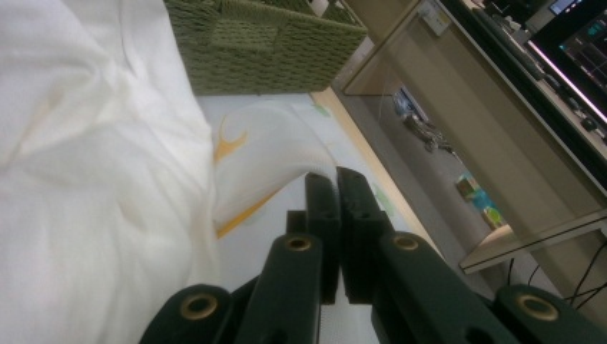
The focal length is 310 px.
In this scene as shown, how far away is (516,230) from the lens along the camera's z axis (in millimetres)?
1507

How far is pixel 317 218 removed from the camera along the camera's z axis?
0.265 ft

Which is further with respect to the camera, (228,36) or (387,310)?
(228,36)

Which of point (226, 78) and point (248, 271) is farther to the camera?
point (226, 78)

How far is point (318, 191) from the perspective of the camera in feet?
0.314

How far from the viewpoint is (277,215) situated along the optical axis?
0.329 meters

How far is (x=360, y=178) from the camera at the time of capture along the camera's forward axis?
0.347 ft

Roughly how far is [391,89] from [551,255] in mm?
1299

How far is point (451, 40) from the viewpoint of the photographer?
4.758 ft

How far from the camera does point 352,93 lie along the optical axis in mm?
1974

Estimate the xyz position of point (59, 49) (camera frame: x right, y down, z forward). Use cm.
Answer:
(-17.0, -8.5, 21.5)

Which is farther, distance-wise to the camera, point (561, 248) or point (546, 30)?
point (546, 30)

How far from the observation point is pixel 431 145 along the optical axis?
224.4 cm

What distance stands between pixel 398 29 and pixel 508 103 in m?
0.624

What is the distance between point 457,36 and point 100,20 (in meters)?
1.569

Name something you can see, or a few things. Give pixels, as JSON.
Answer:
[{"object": "patterned pillowcase", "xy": [258, 154]}]

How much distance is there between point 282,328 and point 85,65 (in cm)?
25.5

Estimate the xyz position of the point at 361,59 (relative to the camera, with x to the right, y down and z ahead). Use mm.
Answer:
(334, -640, 1771)
